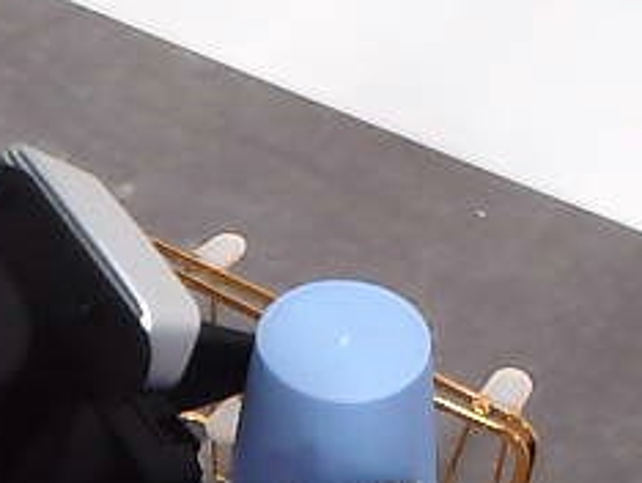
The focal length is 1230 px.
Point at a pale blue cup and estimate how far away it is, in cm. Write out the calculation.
Location: (341, 385)
Opposite edges: (237, 455), (434, 455)
Size in the image = 434 - 237 = 197 px
Actual size ≈ 5.8 cm
Distance = focal length · actual size / size in the image = 1230 · 5.8 / 197 = 36.2 cm
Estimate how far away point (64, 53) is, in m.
1.005
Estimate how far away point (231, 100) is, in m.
0.983
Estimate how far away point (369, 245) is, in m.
0.857
